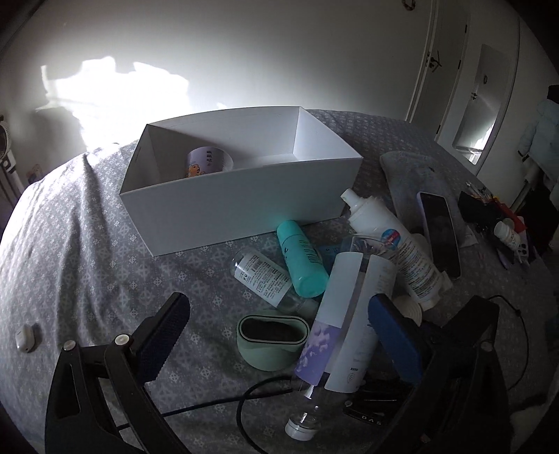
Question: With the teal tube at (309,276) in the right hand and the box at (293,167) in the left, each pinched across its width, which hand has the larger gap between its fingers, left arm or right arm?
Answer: Left arm

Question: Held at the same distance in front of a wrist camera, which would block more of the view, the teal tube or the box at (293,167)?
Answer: The box

